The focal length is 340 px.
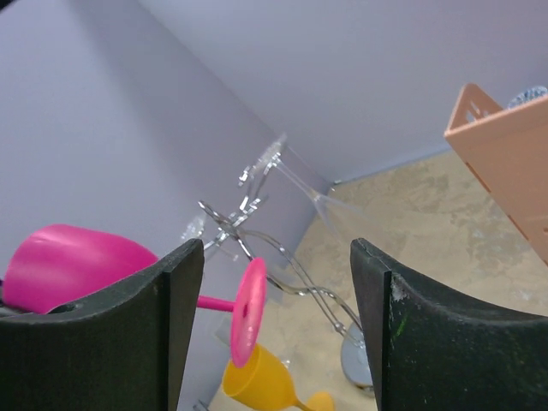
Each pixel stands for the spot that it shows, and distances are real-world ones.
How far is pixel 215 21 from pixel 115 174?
448 millimetres

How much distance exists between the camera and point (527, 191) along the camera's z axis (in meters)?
0.283

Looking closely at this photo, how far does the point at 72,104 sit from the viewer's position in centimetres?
78.5

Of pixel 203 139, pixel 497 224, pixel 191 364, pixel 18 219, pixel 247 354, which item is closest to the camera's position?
pixel 247 354

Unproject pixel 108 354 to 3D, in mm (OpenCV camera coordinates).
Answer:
(-35, 29, 67)

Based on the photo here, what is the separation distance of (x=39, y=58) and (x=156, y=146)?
31.5 cm

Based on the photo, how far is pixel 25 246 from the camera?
235 mm

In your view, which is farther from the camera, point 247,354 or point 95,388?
point 247,354

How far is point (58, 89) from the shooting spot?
2.545 ft

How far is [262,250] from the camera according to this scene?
0.969 meters

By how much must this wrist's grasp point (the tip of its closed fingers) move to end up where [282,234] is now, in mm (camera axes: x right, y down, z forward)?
(11, 57, 869)

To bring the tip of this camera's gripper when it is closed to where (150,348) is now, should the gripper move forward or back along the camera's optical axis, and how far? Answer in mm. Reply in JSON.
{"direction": "back", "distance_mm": 61}

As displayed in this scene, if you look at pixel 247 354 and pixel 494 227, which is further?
pixel 494 227

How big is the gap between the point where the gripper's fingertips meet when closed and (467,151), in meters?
0.216

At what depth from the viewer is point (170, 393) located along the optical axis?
10.5 centimetres

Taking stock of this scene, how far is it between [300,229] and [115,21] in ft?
2.498

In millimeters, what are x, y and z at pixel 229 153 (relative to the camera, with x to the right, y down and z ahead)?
(-146, -162, 969)

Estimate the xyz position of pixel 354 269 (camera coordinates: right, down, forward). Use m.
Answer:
(0.032, 0.025, 0.143)

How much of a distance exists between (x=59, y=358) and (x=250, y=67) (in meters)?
0.929

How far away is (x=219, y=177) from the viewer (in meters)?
0.944

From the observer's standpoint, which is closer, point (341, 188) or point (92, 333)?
point (92, 333)

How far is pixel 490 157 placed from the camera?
27.4cm

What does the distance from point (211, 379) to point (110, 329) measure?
88.8 centimetres

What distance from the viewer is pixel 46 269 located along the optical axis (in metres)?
0.227

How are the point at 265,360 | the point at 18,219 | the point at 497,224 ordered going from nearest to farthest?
1. the point at 265,360
2. the point at 497,224
3. the point at 18,219

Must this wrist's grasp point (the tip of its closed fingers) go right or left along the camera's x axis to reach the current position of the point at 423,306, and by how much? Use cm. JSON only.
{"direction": "right", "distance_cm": 3.4}

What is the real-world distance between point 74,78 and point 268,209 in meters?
0.594
